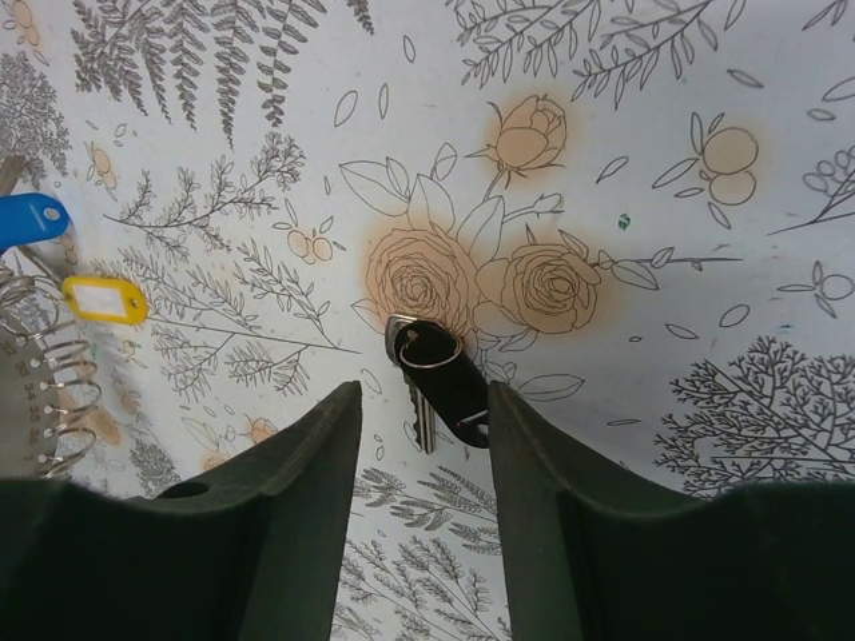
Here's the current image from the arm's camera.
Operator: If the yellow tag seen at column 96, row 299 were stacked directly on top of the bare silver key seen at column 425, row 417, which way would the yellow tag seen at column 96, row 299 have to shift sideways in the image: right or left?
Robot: Right
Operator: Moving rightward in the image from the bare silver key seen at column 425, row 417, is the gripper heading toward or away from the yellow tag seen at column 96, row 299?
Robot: Away from
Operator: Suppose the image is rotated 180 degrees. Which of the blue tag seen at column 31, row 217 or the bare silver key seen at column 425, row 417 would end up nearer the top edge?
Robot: The bare silver key
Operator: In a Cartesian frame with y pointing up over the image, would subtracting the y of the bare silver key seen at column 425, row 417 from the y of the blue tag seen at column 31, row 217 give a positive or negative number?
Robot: Positive
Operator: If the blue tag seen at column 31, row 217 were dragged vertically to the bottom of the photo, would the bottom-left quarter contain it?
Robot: Yes
